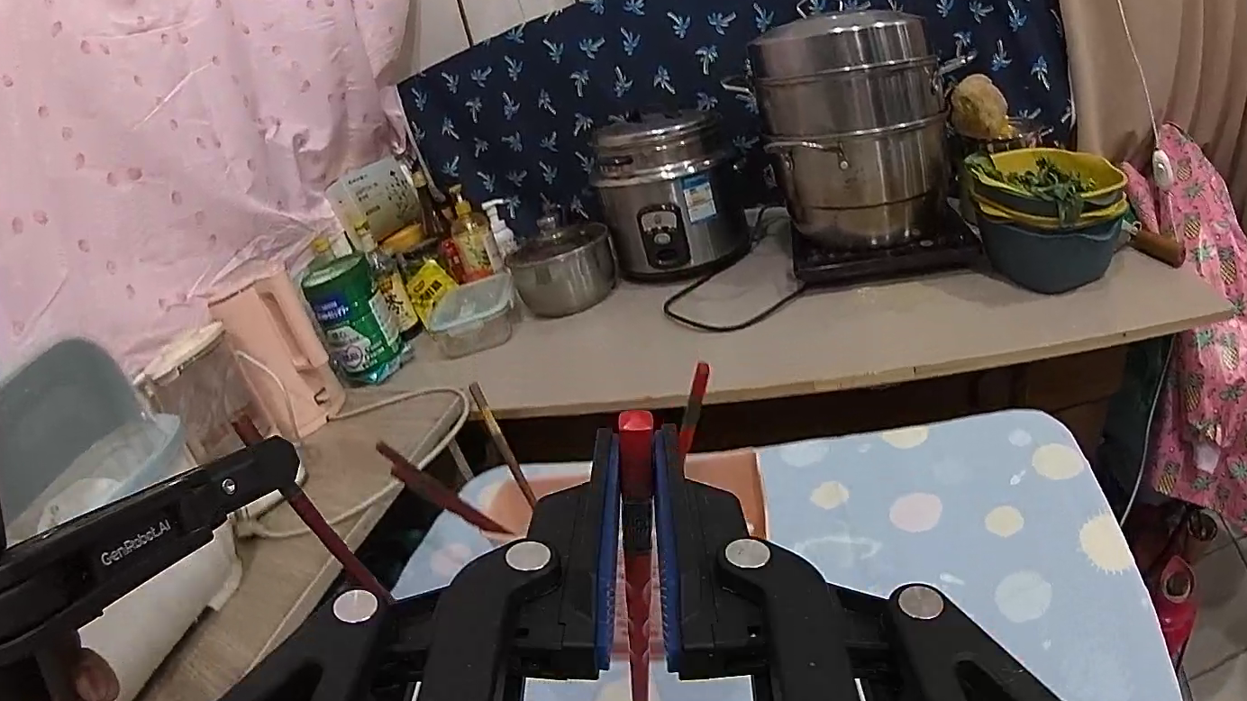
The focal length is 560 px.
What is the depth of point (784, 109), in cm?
71.1
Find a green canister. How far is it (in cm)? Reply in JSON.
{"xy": [362, 332], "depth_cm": 84.5}
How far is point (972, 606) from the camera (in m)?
0.310
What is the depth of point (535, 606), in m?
0.068
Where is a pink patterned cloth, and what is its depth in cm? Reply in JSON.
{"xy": [182, 168], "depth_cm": 63.3}
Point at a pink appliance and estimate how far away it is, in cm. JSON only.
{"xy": [286, 368], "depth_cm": 68.1}
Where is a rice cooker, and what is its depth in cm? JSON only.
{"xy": [662, 181], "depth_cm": 84.9}
